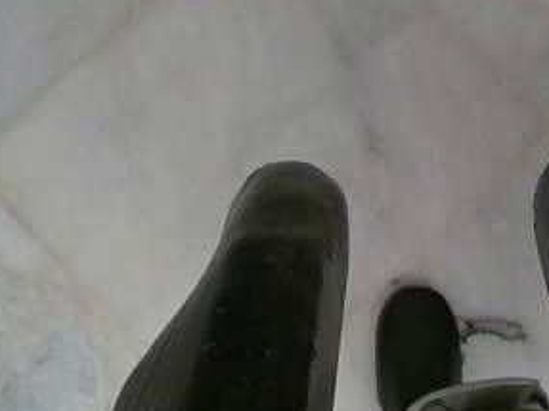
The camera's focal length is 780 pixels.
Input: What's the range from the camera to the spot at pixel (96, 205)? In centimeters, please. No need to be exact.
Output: 68 cm
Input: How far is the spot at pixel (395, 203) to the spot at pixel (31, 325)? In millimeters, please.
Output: 318 mm
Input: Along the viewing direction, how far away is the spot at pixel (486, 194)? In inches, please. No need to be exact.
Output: 26 in
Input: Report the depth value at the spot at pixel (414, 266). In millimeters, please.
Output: 656 mm
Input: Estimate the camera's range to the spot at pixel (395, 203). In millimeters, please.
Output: 660 mm
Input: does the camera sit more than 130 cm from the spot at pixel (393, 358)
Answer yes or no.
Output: no
